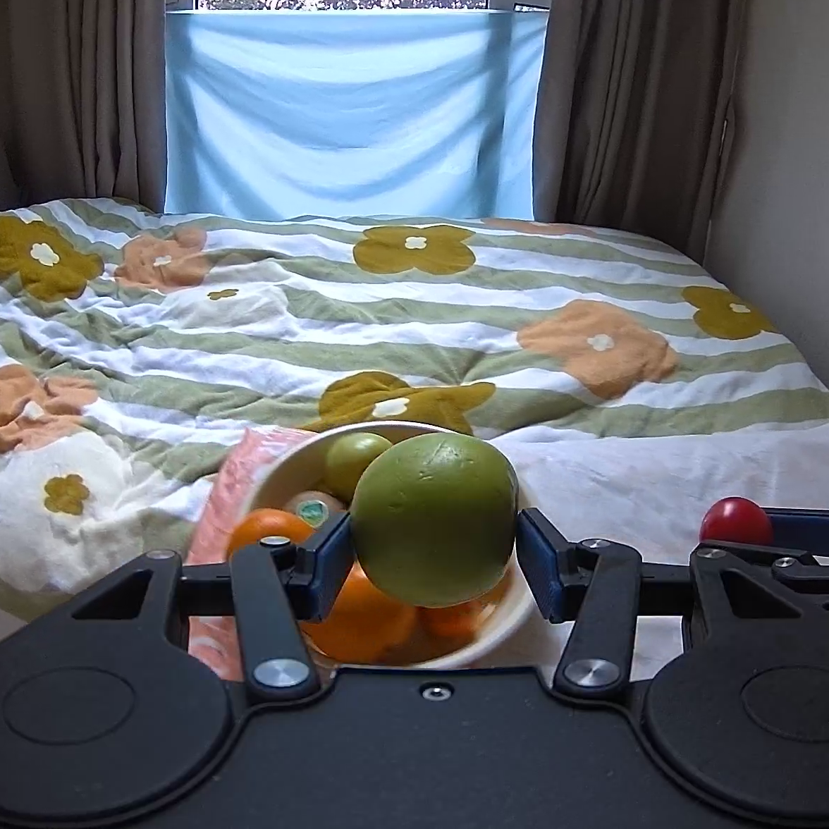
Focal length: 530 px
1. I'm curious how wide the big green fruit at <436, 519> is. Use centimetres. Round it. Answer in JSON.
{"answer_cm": 4}
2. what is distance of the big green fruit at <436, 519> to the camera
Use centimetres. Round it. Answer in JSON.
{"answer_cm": 13}
